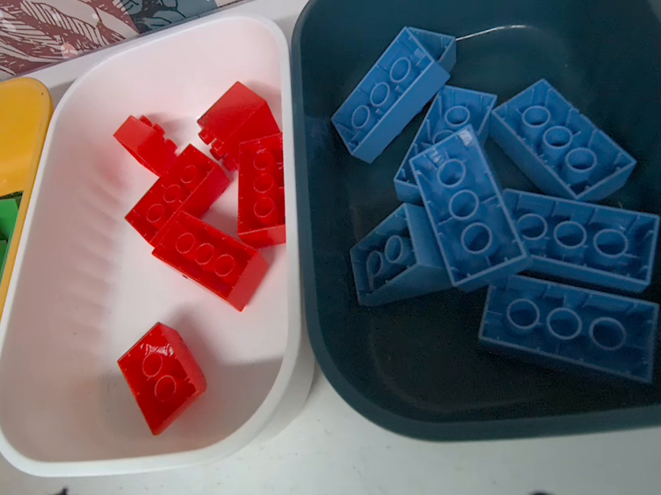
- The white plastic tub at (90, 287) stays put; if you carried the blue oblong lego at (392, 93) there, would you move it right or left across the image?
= left
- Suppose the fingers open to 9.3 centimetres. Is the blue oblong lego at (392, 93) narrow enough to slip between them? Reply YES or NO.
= YES.
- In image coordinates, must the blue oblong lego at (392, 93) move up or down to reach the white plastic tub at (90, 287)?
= down
